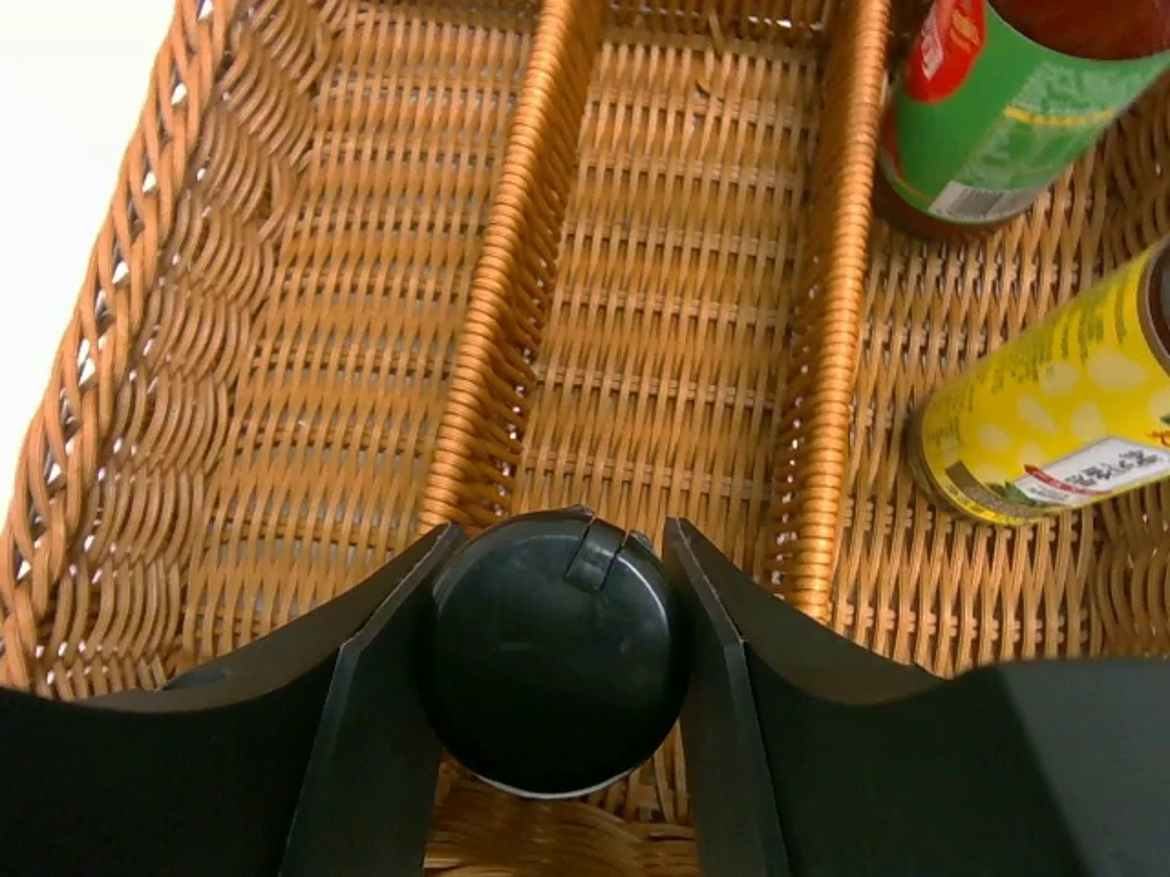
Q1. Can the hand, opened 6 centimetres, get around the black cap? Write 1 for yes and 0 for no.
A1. 1

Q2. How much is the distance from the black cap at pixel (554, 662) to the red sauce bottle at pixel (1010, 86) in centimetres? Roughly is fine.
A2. 16

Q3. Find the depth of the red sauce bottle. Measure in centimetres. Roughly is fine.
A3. 16

